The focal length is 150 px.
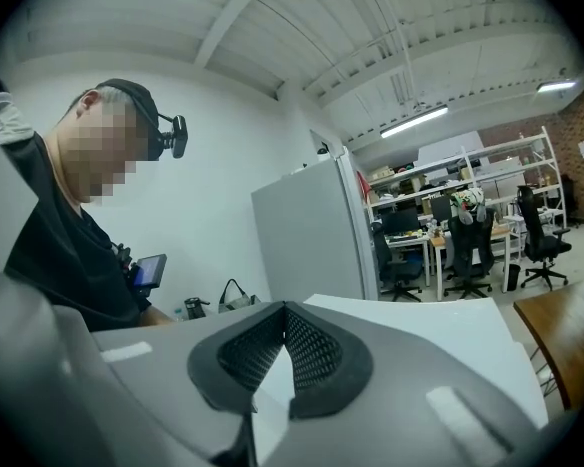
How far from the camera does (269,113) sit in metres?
1.201

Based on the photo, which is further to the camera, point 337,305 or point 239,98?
point 239,98

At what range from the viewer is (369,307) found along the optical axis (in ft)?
0.990

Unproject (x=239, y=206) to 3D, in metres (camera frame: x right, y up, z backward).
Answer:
(-0.317, 0.162, -0.876)

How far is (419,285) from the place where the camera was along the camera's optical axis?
1.832 meters

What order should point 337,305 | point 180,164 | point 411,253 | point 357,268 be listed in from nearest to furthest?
1. point 337,305
2. point 357,268
3. point 180,164
4. point 411,253

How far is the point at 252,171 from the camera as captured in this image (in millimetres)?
981

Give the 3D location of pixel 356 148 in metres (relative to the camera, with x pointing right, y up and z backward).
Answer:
(1.344, 1.754, -2.750)

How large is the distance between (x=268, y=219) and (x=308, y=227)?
22.3cm

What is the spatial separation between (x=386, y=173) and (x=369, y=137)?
89.4 cm

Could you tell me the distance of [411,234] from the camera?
205.2 cm

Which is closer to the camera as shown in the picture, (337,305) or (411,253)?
(337,305)

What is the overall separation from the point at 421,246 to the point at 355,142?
2.361 metres

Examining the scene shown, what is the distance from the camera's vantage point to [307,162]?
1.225m

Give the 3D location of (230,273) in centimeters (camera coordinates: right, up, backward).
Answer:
(-33.1, -21.7, -77.1)

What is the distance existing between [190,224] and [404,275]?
6.739 feet

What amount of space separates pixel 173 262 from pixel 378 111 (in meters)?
3.124

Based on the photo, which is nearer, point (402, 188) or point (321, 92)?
point (321, 92)

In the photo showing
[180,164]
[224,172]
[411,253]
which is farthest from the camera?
[411,253]

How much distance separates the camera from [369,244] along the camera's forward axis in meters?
0.523

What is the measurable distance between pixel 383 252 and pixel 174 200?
223.2cm

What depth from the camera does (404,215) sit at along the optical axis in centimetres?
208.2

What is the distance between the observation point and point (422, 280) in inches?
75.07
